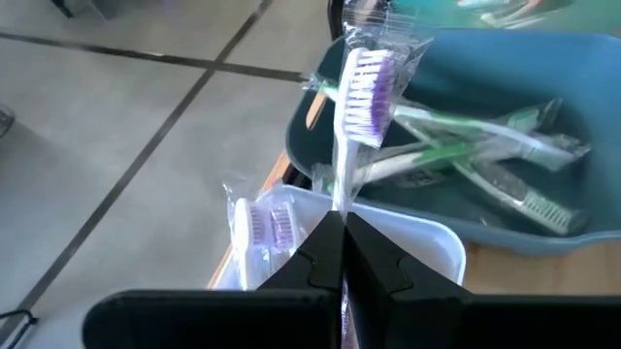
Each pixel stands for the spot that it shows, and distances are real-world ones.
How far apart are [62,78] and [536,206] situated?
3.080 metres

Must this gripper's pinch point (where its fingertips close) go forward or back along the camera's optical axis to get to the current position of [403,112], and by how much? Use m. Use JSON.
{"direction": "forward", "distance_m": 0.115}

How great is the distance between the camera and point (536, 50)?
21.9cm

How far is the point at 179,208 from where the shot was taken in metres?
1.422

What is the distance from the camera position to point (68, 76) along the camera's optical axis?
2.367 metres

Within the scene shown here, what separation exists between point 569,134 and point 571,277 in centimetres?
10.3

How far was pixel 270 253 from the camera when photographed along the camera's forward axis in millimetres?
188

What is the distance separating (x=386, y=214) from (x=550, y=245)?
90 millimetres

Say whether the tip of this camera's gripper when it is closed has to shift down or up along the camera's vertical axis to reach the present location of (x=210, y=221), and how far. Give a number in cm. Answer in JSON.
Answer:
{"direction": "down", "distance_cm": 17.2}

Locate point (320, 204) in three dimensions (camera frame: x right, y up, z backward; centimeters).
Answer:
(0.5, -1.7, -19.5)

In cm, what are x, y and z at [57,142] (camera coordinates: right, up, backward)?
(-157.9, 21.1, -192.5)

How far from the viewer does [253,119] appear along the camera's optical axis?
5.334 feet

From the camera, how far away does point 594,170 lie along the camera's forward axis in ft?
0.663

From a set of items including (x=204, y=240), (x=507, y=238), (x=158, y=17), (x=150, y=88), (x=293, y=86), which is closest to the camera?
(x=507, y=238)

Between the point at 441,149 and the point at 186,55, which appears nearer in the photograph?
the point at 441,149

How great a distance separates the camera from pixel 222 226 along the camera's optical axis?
132.3 centimetres

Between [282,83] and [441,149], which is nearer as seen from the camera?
[441,149]

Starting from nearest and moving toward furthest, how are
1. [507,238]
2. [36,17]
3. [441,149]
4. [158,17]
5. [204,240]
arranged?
[507,238] < [441,149] < [204,240] < [158,17] < [36,17]

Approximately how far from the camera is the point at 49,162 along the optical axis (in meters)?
1.841

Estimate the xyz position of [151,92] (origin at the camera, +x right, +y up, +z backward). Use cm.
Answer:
(-102.3, 53.9, -198.8)

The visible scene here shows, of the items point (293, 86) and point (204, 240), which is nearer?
point (204, 240)

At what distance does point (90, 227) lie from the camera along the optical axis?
1486 millimetres

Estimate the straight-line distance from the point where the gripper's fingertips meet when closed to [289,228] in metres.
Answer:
0.088

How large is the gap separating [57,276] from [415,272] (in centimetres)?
178.9

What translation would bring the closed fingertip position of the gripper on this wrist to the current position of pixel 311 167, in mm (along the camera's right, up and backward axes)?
(-10, 26, -98)

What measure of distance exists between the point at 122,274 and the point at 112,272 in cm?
6.0

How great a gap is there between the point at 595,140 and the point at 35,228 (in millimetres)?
2106
